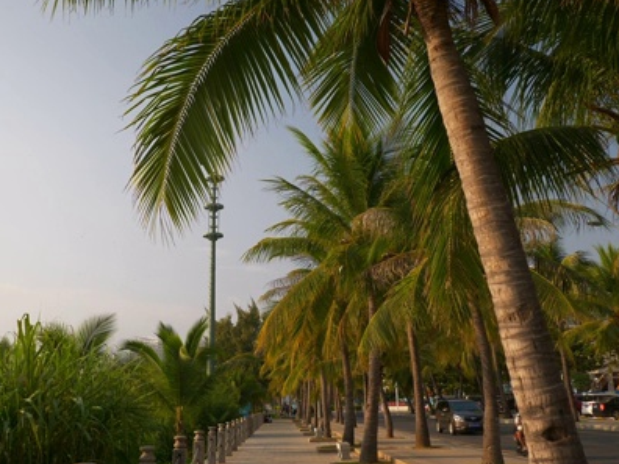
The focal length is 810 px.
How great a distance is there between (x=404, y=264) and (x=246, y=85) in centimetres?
1317

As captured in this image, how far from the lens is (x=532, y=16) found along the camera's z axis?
25.8ft

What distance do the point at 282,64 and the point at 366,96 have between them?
76.2 inches

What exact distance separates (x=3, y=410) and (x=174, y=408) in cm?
1805

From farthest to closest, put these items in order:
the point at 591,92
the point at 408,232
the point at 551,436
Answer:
the point at 408,232
the point at 591,92
the point at 551,436

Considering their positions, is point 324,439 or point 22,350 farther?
point 324,439

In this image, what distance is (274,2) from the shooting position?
7404 mm

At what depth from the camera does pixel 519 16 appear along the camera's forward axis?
312 inches

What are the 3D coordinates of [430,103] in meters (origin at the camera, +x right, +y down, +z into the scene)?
(1.21, -1.29, 8.15)

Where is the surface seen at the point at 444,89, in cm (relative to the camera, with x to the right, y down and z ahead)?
(96, -101, 578)

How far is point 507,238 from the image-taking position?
5.28 metres

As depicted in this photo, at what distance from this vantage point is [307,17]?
7701 millimetres

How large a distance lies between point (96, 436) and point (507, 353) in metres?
4.72

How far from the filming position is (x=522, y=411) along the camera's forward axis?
16.1 ft

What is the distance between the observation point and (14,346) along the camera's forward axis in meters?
8.22

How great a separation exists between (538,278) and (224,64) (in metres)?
13.6

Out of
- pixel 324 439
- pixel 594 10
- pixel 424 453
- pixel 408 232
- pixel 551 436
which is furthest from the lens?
pixel 324 439

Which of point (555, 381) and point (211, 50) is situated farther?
point (211, 50)

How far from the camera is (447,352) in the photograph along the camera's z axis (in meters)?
35.0

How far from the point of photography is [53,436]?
769 centimetres

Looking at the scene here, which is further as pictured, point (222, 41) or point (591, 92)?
point (591, 92)

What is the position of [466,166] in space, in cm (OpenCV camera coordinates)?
(106, -44, 550)

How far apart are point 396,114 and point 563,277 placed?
51.6 feet
